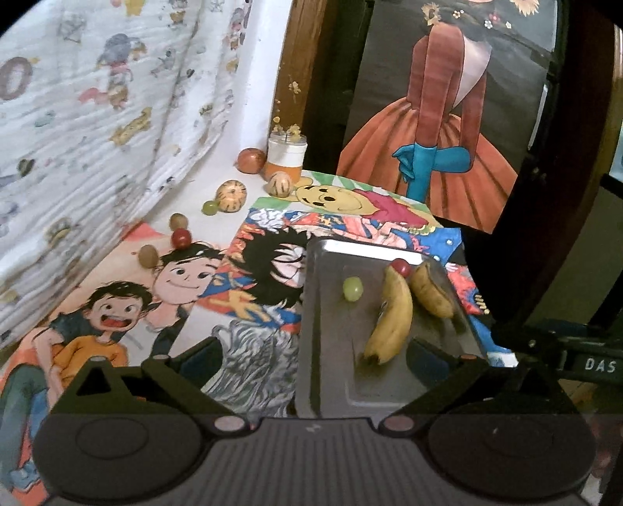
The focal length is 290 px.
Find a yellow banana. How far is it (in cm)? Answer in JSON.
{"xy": [388, 338], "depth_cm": 25.0}
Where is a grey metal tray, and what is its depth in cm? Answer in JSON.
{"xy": [336, 385], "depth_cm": 23.3}
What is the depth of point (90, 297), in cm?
24.0
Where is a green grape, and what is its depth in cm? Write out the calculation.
Location: (353, 287)
Edges: (352, 276), (352, 301)
Size in pixels = 301 - 276 = 25 px
Real size ~ 2.8 cm
Depth = focal length * real size / size in pixels = 290 * 2.8 / 25 = 32.5 cm
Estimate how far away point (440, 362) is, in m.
0.10
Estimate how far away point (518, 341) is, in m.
0.16
